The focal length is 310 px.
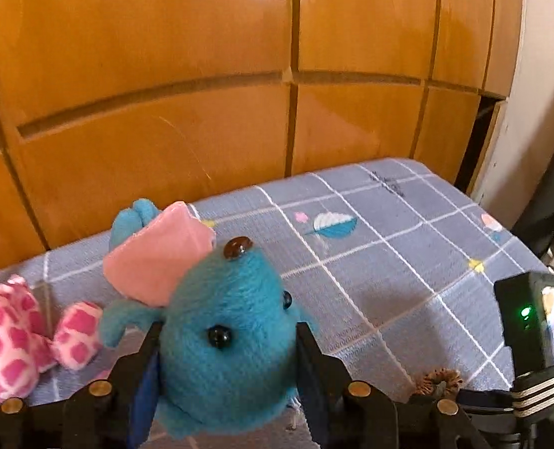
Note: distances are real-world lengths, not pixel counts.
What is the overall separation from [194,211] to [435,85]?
2.076 ft

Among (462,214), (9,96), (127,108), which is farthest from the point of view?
(462,214)

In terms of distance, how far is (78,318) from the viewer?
21.4 centimetres

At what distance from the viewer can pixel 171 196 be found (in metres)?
0.419

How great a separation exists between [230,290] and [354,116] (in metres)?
0.512

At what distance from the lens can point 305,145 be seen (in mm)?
508

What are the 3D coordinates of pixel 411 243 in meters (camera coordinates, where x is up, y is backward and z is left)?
(-0.023, -0.397, -0.187)

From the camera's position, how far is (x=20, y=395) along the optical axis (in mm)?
139

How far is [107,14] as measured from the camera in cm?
23.6

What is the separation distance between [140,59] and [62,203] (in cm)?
20.7

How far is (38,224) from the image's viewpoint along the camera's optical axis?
318mm

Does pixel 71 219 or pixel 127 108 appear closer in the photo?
pixel 127 108

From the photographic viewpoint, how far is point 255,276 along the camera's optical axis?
103mm

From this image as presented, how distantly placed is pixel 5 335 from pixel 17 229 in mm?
236

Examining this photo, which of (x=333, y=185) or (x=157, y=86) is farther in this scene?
(x=333, y=185)

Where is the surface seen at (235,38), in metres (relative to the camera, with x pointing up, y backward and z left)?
(0.238, -0.340, 0.043)

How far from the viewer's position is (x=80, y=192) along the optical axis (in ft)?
1.098

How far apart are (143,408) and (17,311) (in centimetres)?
19.6

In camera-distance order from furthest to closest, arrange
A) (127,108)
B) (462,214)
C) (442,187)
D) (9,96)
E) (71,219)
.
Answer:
1. (442,187)
2. (462,214)
3. (71,219)
4. (127,108)
5. (9,96)

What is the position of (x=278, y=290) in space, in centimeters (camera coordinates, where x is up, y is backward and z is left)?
(-2.4, -11.0, -0.1)

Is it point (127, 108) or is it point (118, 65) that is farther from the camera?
point (127, 108)

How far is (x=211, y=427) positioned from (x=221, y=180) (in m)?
0.394

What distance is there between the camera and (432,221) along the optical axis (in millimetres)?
444
